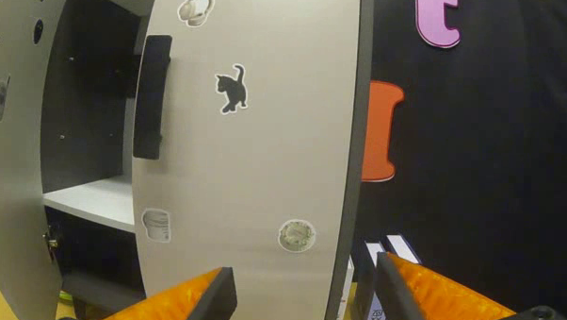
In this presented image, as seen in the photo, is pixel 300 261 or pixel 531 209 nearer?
pixel 300 261

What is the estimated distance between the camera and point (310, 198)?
35.7 cm

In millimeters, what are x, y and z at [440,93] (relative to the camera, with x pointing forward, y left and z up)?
(774, -460, 214)

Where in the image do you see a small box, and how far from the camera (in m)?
(375, 319), 0.502 m

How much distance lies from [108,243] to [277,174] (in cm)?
58.1

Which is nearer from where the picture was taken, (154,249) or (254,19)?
(254,19)

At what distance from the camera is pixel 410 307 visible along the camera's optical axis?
92 mm

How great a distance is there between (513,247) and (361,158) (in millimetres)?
860

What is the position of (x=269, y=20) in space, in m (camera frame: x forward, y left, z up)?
(0.326, 0.018, 0.190)

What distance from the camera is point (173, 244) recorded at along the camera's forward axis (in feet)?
1.23

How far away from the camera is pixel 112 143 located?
0.66 metres

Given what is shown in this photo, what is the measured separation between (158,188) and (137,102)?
0.419 ft

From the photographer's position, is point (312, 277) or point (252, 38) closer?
point (252, 38)

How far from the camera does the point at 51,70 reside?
1.307ft

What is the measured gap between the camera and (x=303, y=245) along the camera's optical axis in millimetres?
367

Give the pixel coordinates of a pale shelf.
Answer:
(95, 201)

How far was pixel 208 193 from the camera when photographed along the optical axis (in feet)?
1.18

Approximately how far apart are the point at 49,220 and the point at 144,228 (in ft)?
0.83

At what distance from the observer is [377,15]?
0.75 metres
